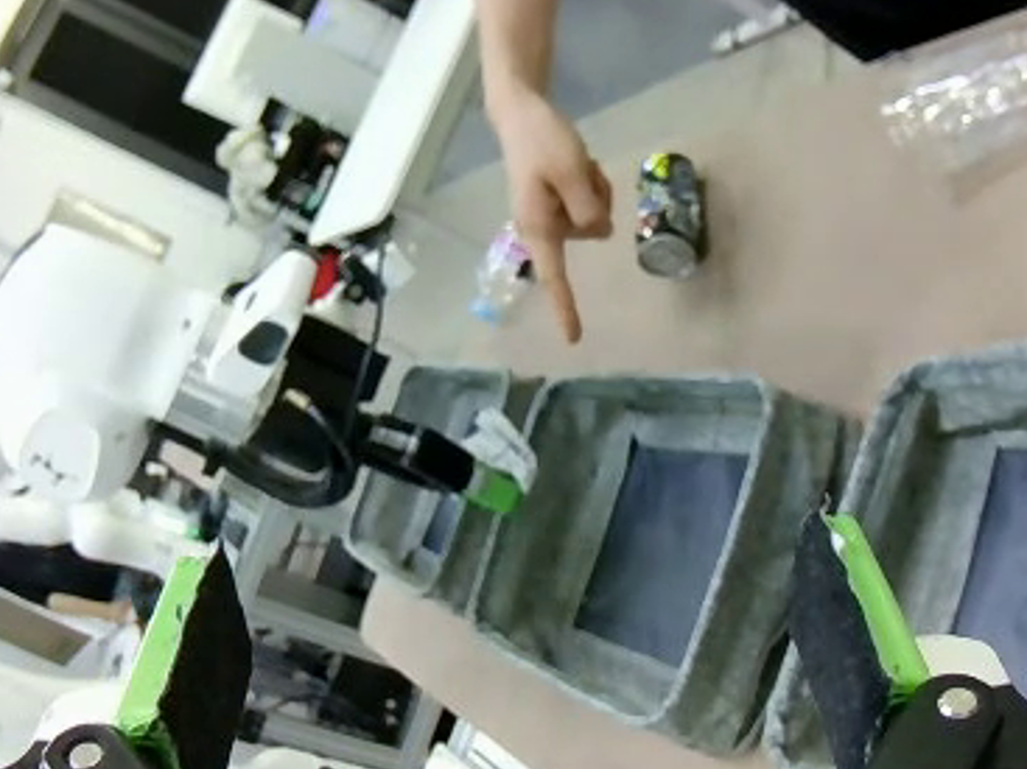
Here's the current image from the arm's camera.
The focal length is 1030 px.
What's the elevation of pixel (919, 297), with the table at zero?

0 mm

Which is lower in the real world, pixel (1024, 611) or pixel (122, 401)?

Pixel (1024, 611)

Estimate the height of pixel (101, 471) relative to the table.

392 mm

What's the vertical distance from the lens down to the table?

433 mm

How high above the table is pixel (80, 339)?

435 mm

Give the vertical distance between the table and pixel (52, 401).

435 mm

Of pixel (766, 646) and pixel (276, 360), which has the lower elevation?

Pixel (766, 646)

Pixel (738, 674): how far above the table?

37 mm

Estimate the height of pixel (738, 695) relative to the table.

31 mm

